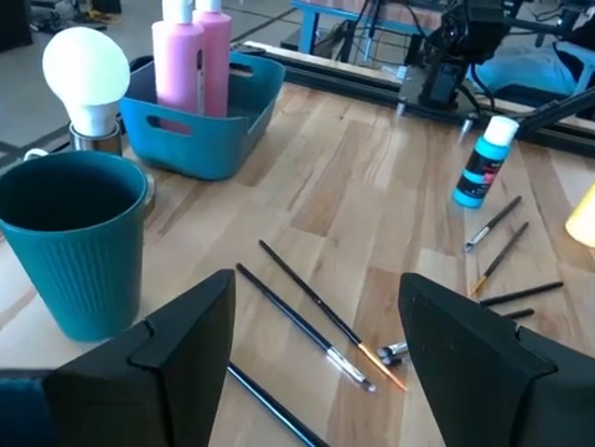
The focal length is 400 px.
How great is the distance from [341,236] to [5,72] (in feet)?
10.469

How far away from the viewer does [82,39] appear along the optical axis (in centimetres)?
27.3

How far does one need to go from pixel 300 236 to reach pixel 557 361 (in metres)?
0.320

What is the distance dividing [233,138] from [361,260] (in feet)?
0.557

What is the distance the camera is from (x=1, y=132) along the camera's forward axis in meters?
2.044

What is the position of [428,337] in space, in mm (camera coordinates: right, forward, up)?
(29, 90, -25)

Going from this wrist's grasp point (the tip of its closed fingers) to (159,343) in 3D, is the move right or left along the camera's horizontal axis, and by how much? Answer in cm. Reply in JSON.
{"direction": "left", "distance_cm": 2.9}

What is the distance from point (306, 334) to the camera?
0.293 meters

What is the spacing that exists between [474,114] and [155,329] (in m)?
0.673

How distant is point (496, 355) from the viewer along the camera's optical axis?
67 mm

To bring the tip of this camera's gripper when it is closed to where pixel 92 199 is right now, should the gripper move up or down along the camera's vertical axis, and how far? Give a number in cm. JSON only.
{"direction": "up", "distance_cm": 3.6}

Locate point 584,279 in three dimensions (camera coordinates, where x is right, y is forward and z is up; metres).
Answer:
(0.276, 0.392, -0.054)

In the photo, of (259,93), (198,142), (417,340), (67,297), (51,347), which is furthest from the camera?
(259,93)

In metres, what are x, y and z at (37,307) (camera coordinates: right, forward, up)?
(-0.183, 0.274, -0.059)

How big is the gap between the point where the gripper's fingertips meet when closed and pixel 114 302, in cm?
18.5

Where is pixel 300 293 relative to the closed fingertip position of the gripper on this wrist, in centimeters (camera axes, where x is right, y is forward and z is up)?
(-0.4, 21.3, -3.6)

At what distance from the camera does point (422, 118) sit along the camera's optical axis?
2.157 ft

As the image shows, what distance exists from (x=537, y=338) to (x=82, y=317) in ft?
0.815

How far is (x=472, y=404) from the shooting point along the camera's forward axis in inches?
2.92

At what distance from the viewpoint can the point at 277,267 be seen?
0.342 metres

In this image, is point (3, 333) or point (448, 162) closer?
point (3, 333)

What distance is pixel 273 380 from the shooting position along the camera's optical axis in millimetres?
261

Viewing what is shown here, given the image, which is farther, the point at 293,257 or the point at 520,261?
the point at 520,261

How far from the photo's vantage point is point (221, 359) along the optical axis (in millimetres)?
90

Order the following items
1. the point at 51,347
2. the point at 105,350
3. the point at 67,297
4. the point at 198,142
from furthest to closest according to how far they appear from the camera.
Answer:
the point at 198,142, the point at 51,347, the point at 67,297, the point at 105,350

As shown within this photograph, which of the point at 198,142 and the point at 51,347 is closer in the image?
the point at 51,347

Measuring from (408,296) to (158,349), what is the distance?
0.062 m
